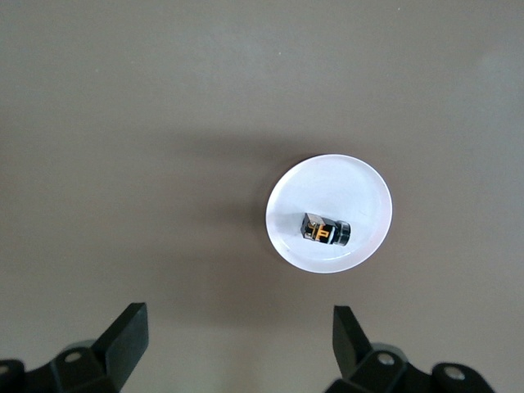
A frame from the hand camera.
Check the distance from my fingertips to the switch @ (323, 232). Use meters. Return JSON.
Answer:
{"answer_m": 0.306}
